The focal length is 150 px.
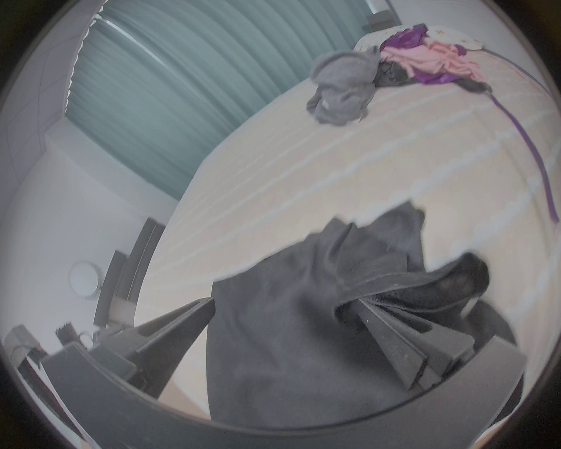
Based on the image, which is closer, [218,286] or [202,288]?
[218,286]

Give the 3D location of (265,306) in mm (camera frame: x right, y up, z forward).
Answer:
(-15, -86, 148)

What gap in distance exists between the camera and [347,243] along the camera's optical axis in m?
0.129

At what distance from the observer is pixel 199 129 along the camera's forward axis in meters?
1.327

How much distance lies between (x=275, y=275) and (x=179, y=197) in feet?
8.627

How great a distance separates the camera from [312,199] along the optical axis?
0.204 meters

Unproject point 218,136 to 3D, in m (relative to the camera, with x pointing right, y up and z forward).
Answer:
(-0.667, 0.947, 1.417)

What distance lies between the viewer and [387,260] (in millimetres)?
94

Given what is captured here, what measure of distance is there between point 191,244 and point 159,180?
2230 millimetres

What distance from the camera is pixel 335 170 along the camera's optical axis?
7.99 inches

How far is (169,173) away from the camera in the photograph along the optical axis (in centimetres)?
176.2

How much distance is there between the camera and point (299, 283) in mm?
140

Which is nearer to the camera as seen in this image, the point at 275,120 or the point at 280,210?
the point at 280,210

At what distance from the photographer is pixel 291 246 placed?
176mm

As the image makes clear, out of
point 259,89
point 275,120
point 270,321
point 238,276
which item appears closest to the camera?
point 270,321

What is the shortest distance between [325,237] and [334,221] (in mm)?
23

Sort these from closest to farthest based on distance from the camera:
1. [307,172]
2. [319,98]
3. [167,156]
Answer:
1. [307,172]
2. [319,98]
3. [167,156]

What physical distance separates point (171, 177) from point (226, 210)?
2.150 metres

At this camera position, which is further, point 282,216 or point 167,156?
point 167,156

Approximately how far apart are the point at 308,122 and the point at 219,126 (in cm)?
142.3

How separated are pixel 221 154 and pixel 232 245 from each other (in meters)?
0.790

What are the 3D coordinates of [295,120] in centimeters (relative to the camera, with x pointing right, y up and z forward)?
(4.6, 30.9, 39.7)

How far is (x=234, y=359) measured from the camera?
0.134 metres
